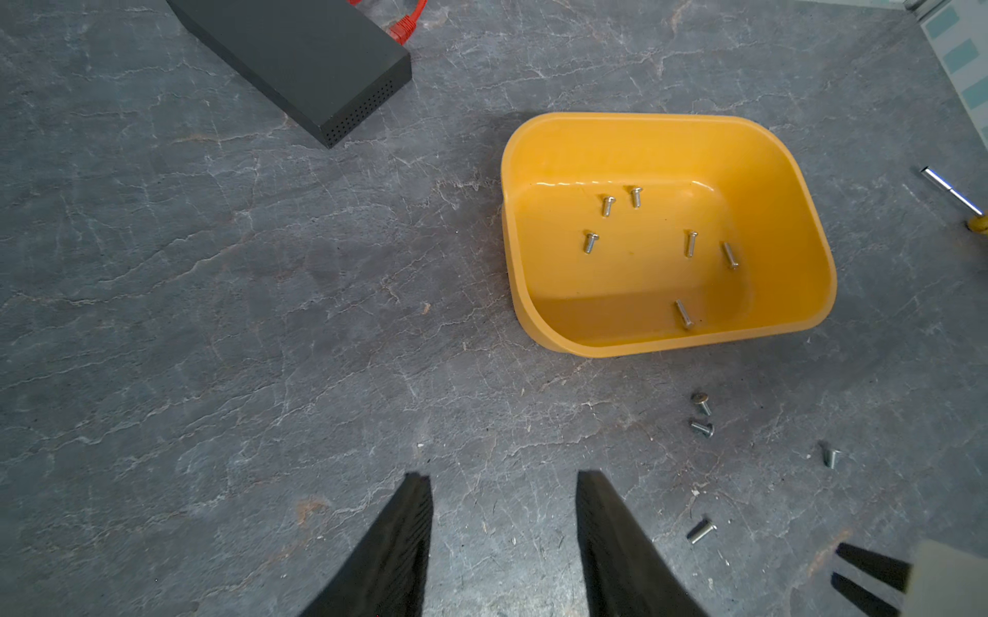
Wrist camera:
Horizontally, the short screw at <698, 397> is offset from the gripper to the right.
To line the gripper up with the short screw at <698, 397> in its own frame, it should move 16.0 cm to the right and 10.1 cm down.
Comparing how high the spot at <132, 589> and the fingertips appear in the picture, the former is lower.
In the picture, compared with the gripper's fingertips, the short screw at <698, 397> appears higher.
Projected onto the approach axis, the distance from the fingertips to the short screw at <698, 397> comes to 15.1 cm.
